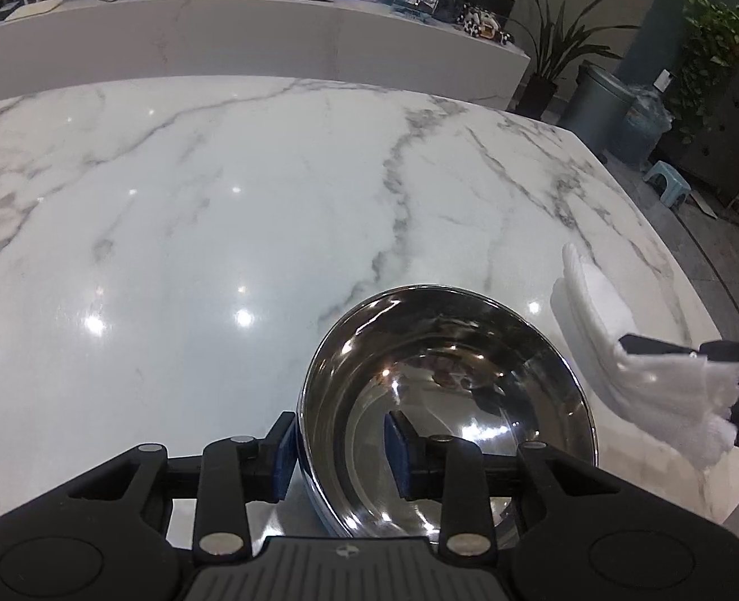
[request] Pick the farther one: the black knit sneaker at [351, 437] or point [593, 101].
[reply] No black knit sneaker in view.
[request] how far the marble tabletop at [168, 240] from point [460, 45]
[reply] 54.8 in.
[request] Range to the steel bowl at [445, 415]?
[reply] 7.0 in.
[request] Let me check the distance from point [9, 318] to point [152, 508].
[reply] 8.0 in.
